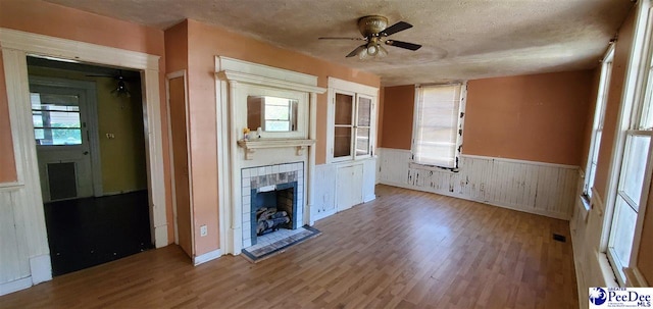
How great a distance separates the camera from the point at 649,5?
1609 mm

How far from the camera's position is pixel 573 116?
415 cm

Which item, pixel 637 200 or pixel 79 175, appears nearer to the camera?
pixel 637 200

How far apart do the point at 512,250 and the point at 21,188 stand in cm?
501

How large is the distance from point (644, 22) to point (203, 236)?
3.87 metres

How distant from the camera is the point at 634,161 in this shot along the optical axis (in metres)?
1.64

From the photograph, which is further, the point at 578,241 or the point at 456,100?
the point at 456,100

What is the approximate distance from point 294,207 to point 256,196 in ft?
1.77

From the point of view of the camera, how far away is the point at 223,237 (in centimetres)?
292

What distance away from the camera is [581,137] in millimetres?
4125

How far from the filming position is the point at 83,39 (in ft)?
7.67

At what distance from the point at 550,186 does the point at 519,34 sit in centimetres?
316

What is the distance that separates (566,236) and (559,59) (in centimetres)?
243

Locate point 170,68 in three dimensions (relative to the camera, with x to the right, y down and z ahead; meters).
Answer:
(-1.65, -0.91, 2.75)

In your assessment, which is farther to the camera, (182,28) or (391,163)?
(391,163)

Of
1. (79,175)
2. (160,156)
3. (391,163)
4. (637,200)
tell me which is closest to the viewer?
(637,200)

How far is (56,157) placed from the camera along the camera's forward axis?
4352mm

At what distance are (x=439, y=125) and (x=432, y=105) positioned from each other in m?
0.47

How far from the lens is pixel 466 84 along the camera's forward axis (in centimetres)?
511

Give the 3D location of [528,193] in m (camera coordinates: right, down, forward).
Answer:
(3.58, 0.69, 4.62)

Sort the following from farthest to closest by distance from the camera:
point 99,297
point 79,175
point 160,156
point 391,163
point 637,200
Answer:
point 391,163, point 79,175, point 160,156, point 99,297, point 637,200

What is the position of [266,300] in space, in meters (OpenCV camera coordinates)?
(-0.51, 1.24, 2.21)

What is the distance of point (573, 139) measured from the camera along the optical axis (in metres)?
4.19
